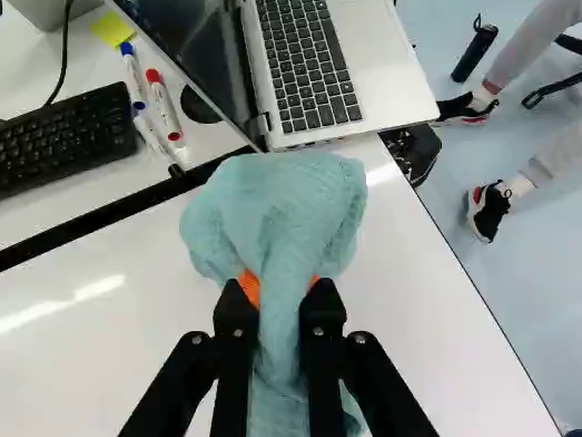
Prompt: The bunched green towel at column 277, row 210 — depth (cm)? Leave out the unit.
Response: 12.8

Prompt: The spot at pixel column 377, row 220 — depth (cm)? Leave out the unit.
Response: 32.8

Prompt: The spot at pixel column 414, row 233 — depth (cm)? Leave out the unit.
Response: 32.2

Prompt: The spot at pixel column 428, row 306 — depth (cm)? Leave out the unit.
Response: 29.9

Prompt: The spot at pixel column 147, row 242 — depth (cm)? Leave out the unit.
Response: 32.5

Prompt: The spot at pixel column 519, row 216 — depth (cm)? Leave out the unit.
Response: 113.3

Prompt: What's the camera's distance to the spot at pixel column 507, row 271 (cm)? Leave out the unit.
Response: 107.0

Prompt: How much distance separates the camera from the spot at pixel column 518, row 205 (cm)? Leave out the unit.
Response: 114.7

